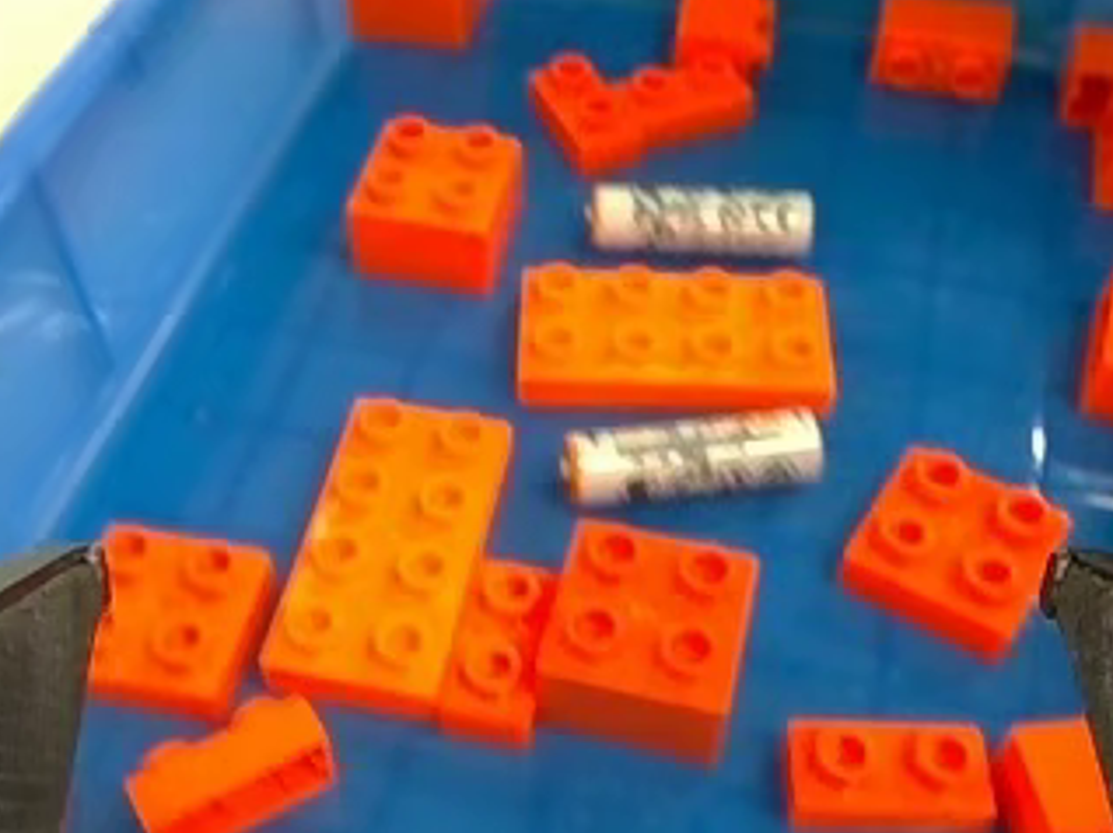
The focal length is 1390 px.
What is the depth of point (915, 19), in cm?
32.1
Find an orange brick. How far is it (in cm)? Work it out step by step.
Location: (362, 631)
Edges: (308, 530), (471, 582)
Apparent span = sqrt((471 - 308)^2 + (582 - 530)^2) = 171 px
True span ≈ 3.0 cm
Depth = focal length * true span / apparent span = 1390 * 3.0 / 171 = 24.4 cm
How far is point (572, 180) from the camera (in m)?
0.31
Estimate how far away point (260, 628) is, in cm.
23.4
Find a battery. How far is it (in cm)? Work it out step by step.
Location: (743, 449)
Edges: (564, 471), (821, 445)
Apparent span = sqrt((821 - 564)^2 + (471 - 445)^2) = 258 px
True span ≈ 4.6 cm
Depth = focal length * true span / apparent span = 1390 * 4.6 / 258 = 24.8 cm
